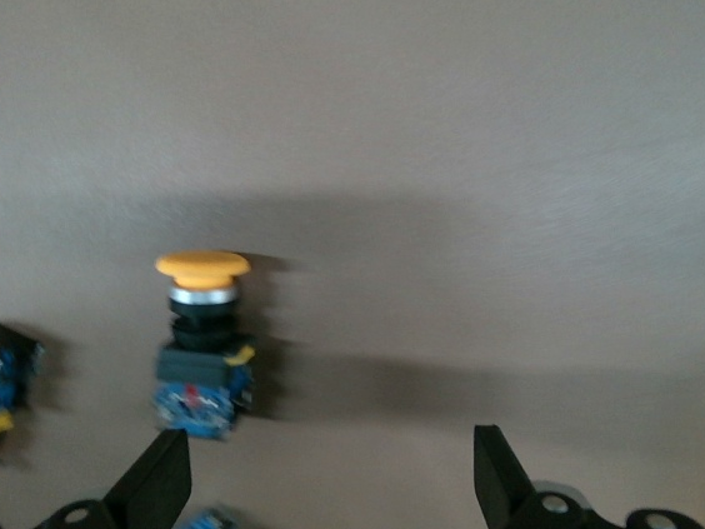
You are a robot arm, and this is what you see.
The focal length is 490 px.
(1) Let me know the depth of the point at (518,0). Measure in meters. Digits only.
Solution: 0.201
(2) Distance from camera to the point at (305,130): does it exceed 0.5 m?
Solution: nope
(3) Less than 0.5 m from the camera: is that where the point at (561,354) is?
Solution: yep
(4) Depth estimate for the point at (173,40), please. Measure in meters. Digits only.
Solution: 0.227
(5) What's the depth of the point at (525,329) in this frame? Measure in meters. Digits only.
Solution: 0.216
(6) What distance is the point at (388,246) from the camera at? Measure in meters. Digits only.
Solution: 0.222
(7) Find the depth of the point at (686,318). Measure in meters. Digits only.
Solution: 0.204
